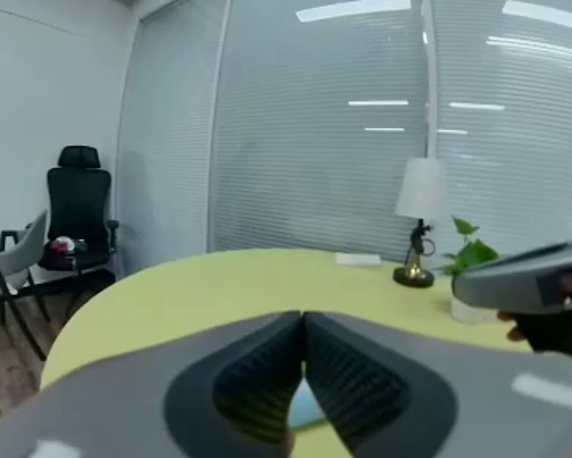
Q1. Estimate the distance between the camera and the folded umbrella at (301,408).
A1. About 252 mm.

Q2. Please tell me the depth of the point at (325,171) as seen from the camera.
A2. Around 993 mm.

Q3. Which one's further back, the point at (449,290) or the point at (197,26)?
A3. The point at (197,26) is further away.

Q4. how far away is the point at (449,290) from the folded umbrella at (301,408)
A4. Estimated: 581 mm.

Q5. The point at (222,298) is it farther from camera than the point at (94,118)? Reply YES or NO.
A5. NO

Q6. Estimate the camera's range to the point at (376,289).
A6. Roughly 636 mm.

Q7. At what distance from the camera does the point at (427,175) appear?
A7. 596 mm, roughly.

